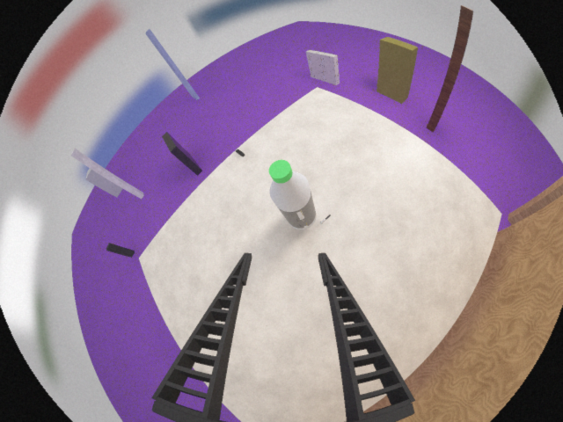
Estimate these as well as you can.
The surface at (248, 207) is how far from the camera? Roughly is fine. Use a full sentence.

Measured from the camera, the surface at (248, 207) is 451 mm away.

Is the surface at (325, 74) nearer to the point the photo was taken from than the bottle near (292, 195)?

no

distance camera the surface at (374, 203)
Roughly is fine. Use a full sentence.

The surface at (374, 203) sits 373 mm from the camera.

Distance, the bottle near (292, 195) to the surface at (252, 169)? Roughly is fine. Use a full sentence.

The distance of the bottle near (292, 195) from the surface at (252, 169) is about 264 mm.

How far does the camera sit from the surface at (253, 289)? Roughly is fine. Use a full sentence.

The surface at (253, 289) is at a depth of 374 mm.

